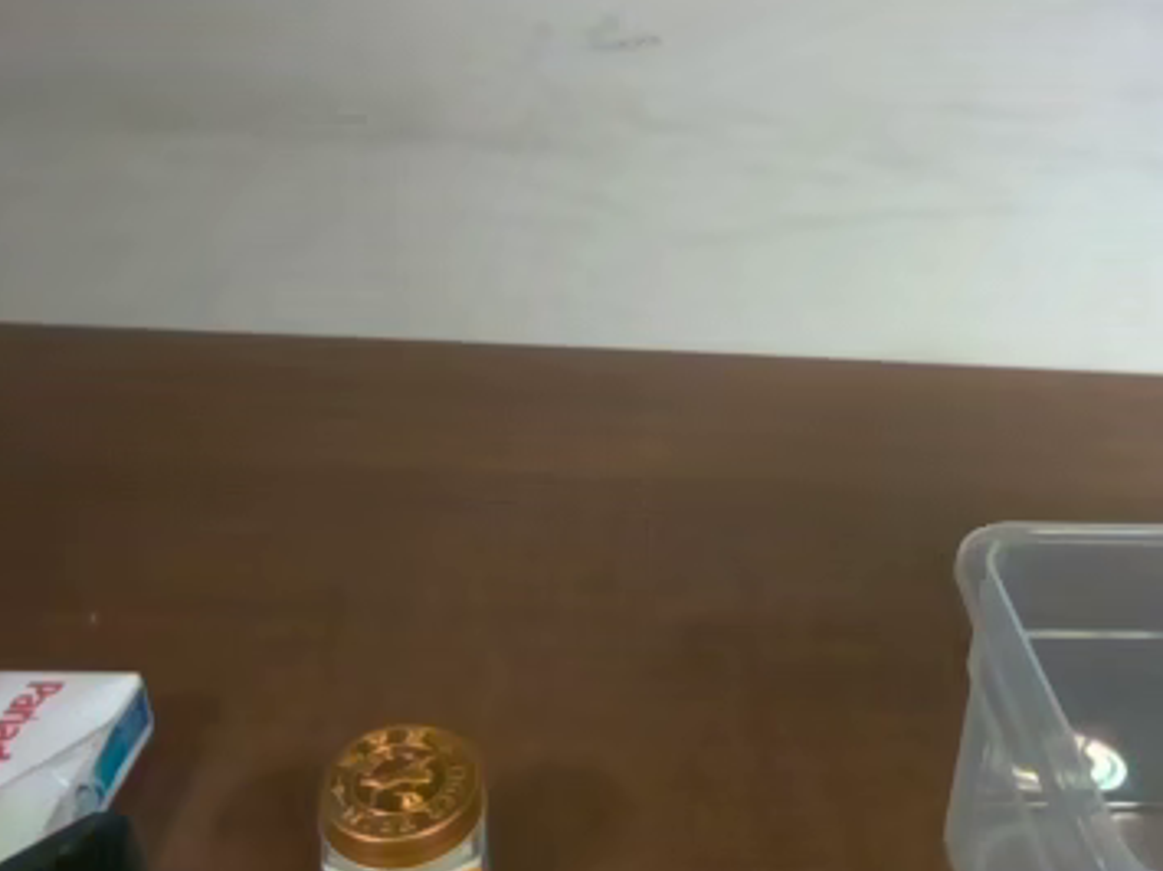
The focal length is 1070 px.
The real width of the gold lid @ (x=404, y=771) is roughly 1.5 in.
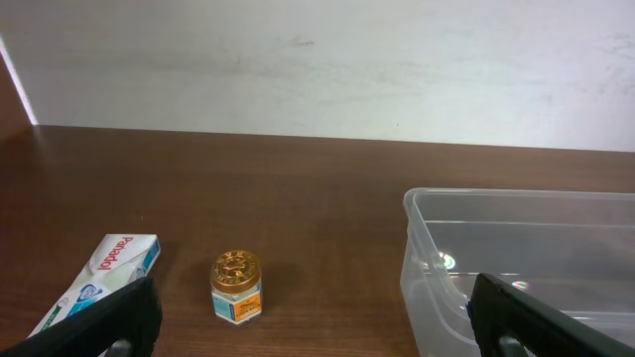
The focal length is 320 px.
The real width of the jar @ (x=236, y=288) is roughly 1.5 in.
